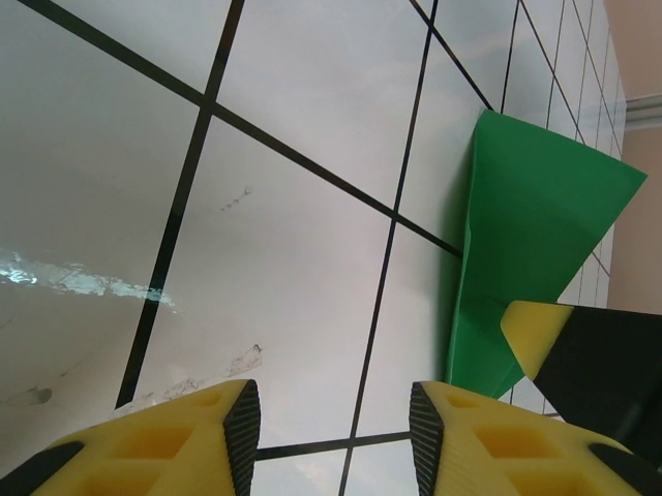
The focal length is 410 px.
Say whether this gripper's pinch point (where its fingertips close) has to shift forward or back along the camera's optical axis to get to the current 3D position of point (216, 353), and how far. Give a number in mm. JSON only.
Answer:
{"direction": "forward", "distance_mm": 28}

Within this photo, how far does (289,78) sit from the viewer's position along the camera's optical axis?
0.137 m

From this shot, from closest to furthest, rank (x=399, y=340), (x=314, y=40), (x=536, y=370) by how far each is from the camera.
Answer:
(x=314, y=40) < (x=536, y=370) < (x=399, y=340)

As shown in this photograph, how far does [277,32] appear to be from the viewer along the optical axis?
132 millimetres

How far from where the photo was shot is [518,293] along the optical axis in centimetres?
22.6

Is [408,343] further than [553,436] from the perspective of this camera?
Yes

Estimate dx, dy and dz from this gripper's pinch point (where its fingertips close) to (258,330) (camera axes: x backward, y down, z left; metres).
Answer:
(-0.038, -0.008, 0.024)

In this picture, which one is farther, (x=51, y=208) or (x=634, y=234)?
(x=634, y=234)

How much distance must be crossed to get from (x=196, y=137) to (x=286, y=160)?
0.033 metres

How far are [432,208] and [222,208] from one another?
12.6cm

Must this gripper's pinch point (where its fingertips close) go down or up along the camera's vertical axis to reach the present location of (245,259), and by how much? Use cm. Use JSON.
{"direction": "up", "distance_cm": 3.1}

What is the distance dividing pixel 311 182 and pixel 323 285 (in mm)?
39

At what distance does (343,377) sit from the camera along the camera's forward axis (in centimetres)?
16.5

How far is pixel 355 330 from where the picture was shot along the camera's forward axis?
0.555 feet

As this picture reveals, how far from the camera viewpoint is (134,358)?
0.340 ft

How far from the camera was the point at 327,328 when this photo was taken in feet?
0.514

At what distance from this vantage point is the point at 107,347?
99mm

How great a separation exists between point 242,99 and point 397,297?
0.113 m

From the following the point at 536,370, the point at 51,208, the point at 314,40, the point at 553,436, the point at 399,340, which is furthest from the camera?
the point at 399,340

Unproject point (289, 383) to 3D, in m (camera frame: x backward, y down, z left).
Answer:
(-0.143, 0.047, 0.014)

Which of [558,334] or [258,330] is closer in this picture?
[258,330]

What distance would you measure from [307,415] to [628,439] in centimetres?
11.6

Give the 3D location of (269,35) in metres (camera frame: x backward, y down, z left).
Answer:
(-0.130, -0.069, 0.019)

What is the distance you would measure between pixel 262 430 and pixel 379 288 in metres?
0.076

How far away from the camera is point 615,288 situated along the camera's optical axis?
2.162ft

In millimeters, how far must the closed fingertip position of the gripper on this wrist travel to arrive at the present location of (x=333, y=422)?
76

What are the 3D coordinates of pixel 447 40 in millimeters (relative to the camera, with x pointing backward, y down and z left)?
(-216, -112, -63)
